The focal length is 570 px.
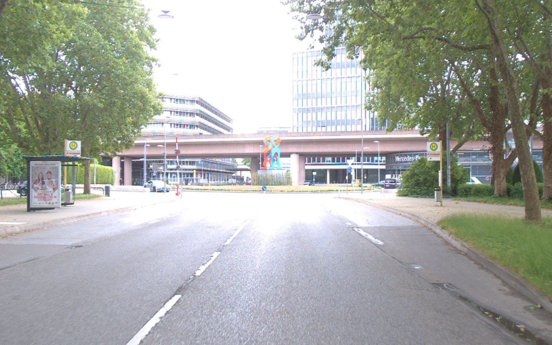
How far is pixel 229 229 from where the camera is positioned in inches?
727

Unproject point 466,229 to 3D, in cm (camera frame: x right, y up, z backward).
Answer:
(475, -135, -1403)

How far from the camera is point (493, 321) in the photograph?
253 inches

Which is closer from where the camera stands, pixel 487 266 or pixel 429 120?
pixel 487 266

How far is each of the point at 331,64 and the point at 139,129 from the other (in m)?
35.9

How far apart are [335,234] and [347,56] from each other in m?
9.93

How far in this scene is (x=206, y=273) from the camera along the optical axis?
9.50 meters

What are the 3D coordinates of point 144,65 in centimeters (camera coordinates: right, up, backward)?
(-1035, 799, -4542)

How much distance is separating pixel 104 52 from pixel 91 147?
1405 centimetres

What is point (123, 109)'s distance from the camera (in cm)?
4691

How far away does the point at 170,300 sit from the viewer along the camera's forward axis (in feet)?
24.0

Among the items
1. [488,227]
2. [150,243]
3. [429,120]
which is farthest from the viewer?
[429,120]

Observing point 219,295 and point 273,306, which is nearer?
point 273,306

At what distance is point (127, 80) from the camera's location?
4551 cm

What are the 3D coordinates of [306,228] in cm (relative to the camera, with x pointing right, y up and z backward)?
(104, -180, -1911)

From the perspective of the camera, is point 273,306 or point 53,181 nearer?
point 273,306

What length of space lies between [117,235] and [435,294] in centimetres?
1216

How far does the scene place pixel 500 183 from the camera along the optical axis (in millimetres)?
37817

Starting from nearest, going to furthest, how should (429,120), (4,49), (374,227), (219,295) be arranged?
(219,295) → (374,227) → (4,49) → (429,120)

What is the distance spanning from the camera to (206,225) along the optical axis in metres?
20.4

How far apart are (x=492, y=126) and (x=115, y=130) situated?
28475 mm

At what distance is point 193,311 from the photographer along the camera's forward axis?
6.70 m

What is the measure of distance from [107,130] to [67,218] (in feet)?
77.9
